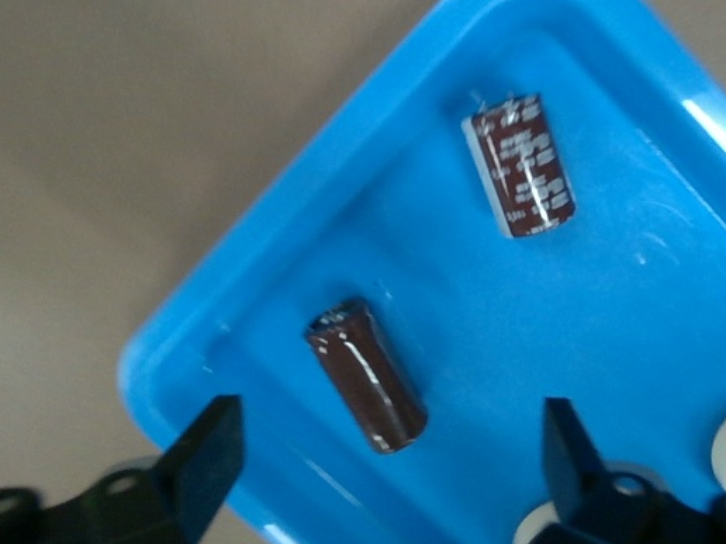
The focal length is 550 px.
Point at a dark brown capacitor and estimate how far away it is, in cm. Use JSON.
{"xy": [511, 141], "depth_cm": 18.4}
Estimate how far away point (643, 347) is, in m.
0.231
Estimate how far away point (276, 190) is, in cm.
19.8
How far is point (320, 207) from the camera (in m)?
0.208
